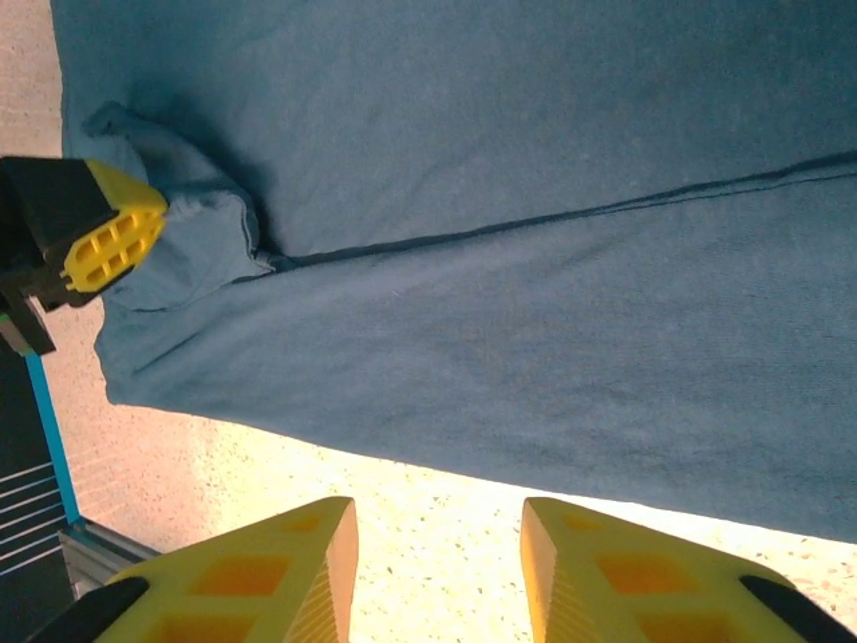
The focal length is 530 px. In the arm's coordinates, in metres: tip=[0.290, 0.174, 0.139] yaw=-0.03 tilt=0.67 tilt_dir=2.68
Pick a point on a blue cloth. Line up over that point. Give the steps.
Blue cloth: pixel (652, 351)
Where the gripper would land: (638, 365)
Offset right in the picture ≈ 0.005 m
Offset up in the picture ≈ 0.005 m
Picture right, in the arm's axes = (cos(yaw), sin(yaw)) = (cos(-0.03), sin(-0.03)) = (1.000, -0.030)
Picture up, in the arm's axes = (-sin(yaw), cos(yaw)) = (0.030, 1.000)
Move = offset right * picture right + offset up * picture up = 0.005 * (1.000, -0.030) + 0.005 * (0.030, 1.000) = (0.005, 0.005) m
Goal = tip + move = (0.290, 0.174) + (0.005, 0.005) = (0.295, 0.179) m
Length of the move = sqrt(0.005^2 + 0.005^2) = 0.007 m
Lined up to begin with (within 0.02 m)? 0.007 < 0.02, so yes
